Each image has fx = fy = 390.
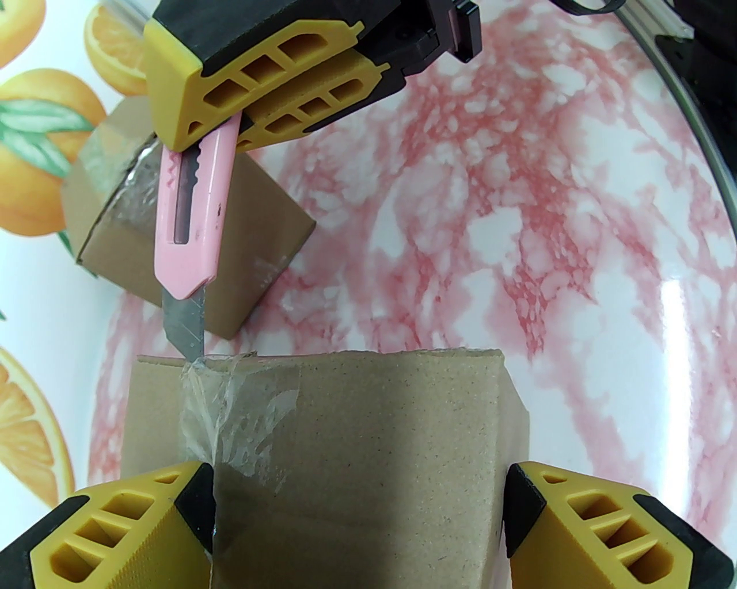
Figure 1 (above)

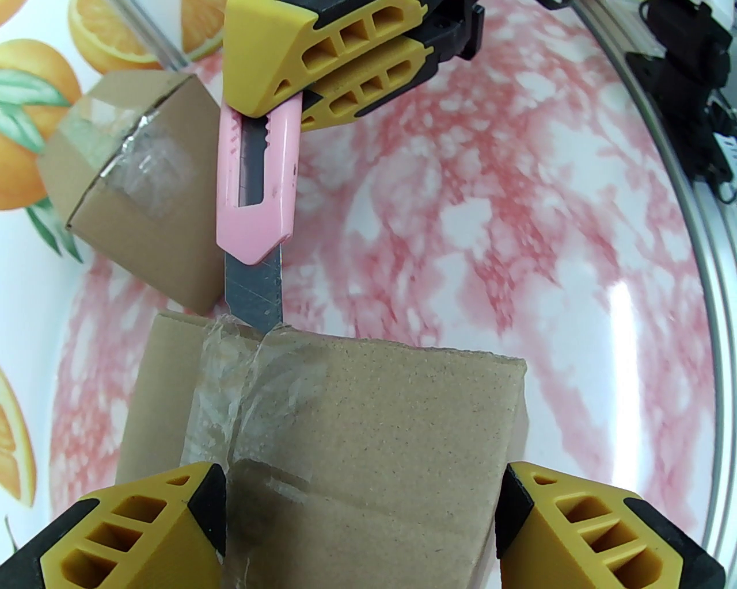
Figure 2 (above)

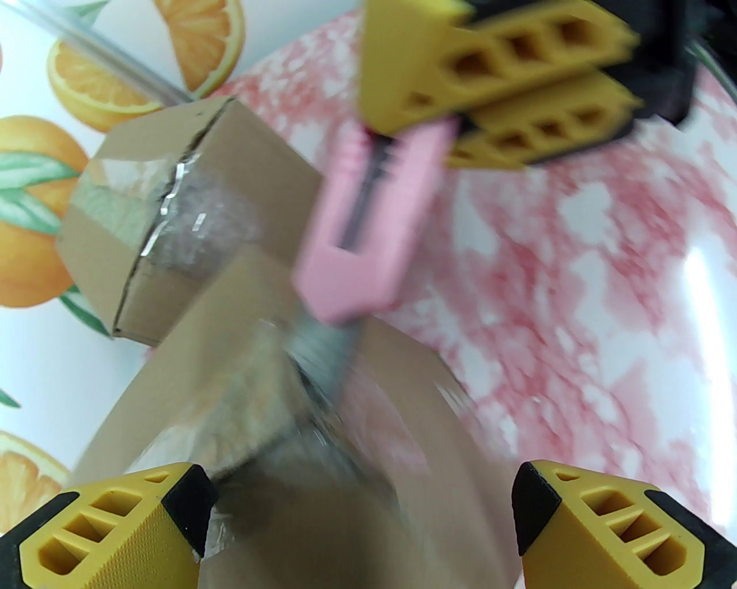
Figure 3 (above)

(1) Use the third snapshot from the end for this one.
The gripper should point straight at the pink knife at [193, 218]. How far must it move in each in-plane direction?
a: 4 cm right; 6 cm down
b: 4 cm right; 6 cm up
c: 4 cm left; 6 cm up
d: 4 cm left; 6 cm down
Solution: c
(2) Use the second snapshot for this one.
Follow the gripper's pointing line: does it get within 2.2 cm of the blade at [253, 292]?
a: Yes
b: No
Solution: b
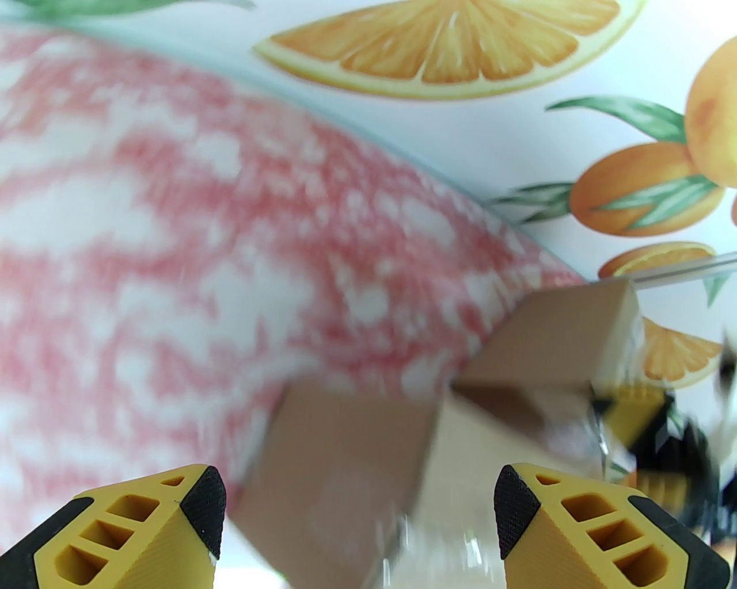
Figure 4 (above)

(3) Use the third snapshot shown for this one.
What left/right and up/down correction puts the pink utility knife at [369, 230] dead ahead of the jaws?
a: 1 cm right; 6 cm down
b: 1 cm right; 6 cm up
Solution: b
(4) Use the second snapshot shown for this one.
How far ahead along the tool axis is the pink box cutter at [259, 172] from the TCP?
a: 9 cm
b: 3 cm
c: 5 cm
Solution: c
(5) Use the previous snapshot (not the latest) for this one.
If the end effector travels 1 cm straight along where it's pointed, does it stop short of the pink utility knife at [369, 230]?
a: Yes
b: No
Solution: a
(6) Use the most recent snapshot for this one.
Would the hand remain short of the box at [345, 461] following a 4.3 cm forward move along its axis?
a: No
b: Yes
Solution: b
